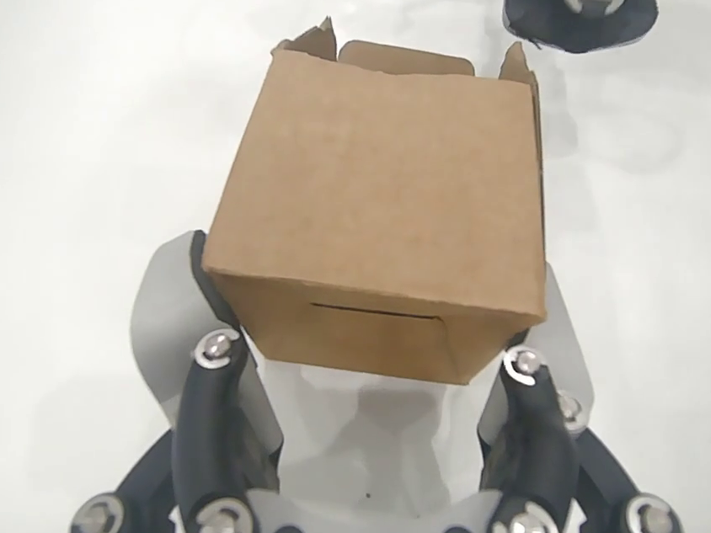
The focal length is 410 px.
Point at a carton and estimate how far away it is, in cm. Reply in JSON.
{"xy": [387, 189], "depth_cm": 9.9}
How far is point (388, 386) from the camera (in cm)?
15.6
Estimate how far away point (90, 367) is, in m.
0.15
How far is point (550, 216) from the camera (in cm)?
19.9
